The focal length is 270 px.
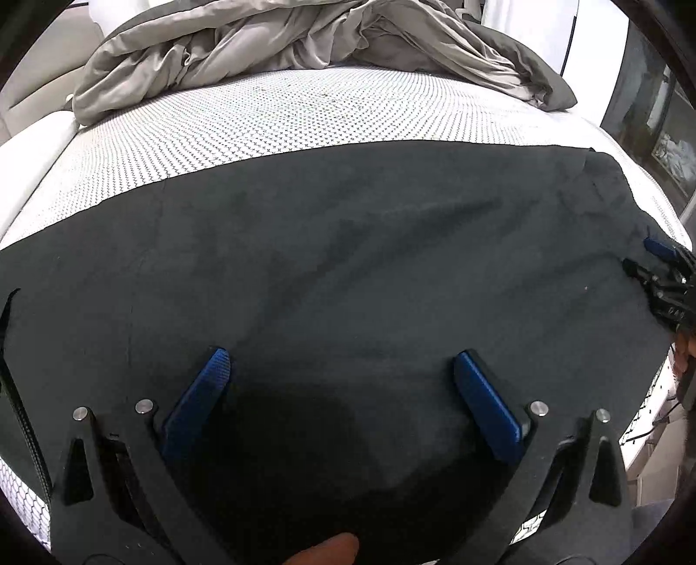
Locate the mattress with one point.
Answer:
[279,113]

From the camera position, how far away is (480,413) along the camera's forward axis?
0.084m

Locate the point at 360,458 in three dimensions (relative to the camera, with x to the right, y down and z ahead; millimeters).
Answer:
(7, 75, 93)

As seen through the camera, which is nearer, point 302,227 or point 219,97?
point 302,227

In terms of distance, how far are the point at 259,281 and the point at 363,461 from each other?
0.346ft

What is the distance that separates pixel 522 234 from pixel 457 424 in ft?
0.519

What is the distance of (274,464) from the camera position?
9.0 centimetres

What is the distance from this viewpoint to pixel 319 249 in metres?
0.161

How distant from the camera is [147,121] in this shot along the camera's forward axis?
1.071 feet

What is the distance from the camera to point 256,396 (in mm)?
107

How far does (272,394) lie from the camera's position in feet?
0.356

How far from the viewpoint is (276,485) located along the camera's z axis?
0.084 meters

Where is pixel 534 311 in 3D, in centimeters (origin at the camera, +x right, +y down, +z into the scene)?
(12.1, 2.2, 14.0)

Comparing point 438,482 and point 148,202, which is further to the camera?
point 148,202

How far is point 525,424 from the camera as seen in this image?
59 mm

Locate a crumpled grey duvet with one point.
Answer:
[305, 44]

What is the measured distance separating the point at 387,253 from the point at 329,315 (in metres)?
0.054

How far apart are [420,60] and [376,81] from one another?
0.766 feet

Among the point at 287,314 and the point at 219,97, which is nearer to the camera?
the point at 287,314
